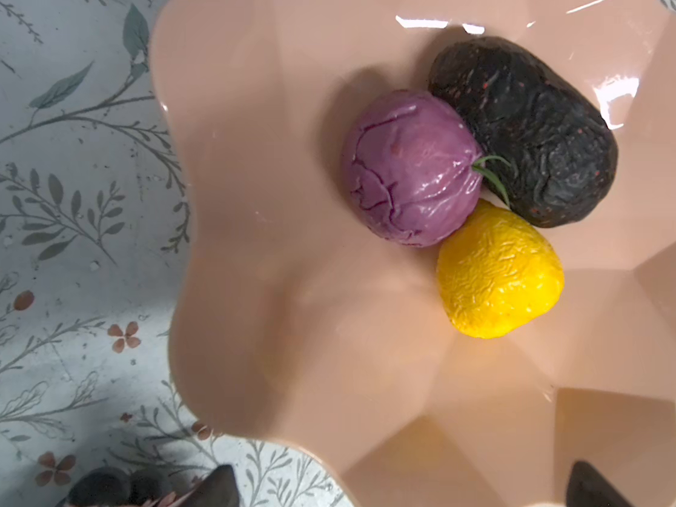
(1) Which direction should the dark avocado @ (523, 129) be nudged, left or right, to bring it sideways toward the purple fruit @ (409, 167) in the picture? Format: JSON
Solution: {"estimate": "left"}
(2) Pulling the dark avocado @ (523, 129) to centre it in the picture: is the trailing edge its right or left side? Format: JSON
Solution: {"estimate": "right"}
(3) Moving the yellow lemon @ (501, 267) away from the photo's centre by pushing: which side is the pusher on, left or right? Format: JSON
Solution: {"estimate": "left"}
